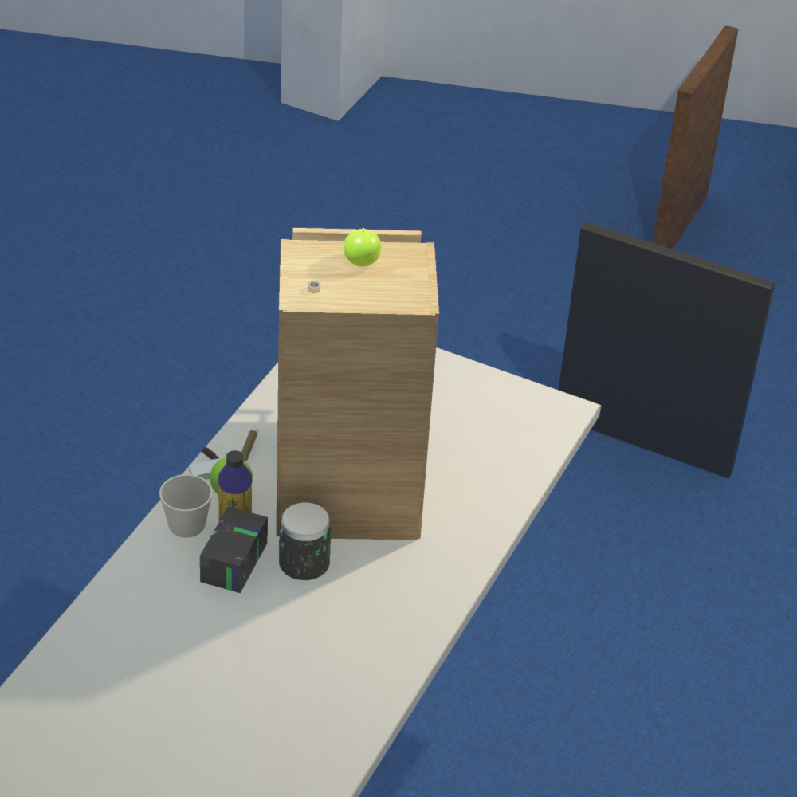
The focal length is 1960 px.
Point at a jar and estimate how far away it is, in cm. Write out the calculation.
Position in the image: (304, 541)
Opposite edges: (305, 502), (305, 579)
Size in the image = 579 - 502 = 77 px
Actual size ≈ 13.2 cm
Depth = focal length · actual size / size in the image = 1960 · 13.2 / 77 = 336.0 cm
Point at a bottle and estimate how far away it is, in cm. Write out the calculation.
Position in the image: (234, 484)
Opposite edges: (235, 450), (235, 507)
Size in the image = 507 - 450 = 57 px
Actual size ≈ 10.3 cm
Depth = focal length · actual size / size in the image = 1960 · 10.3 / 57 = 354.2 cm
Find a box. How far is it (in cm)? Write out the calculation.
Position in the image: (233, 549)
Opposite edges: (214, 585), (253, 513)
Size in the image = √((253 - 214)² + (585 - 513)²) = 82 px
Actual size ≈ 14.3 cm
Depth = focal length · actual size / size in the image = 1960 · 14.3 / 82 = 341.8 cm
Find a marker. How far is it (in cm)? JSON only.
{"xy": [249, 442], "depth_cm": 358.3}
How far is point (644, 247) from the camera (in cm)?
458.4
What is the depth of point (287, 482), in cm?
333.9
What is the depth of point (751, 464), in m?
4.933
